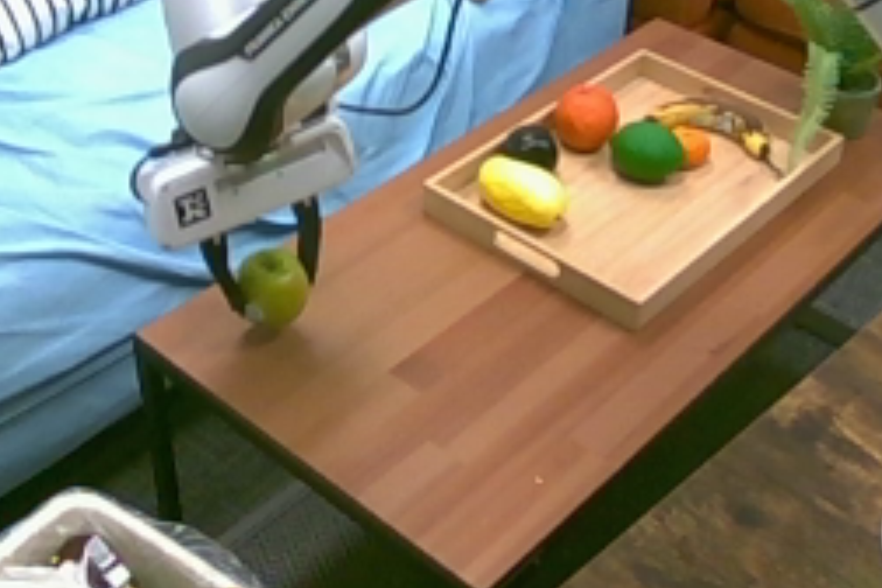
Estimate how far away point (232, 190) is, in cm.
124.3
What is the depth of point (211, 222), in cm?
124.3
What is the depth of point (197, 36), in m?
1.15
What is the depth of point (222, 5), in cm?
114.2
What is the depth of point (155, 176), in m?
1.21
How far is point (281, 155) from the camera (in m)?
1.26
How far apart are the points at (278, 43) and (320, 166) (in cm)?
28.1
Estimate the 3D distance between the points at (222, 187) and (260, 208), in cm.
4.5
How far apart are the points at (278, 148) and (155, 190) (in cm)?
11.8
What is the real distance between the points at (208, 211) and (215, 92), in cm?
21.4
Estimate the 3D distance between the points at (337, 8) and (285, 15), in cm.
4.3
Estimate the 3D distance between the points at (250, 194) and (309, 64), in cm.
26.9
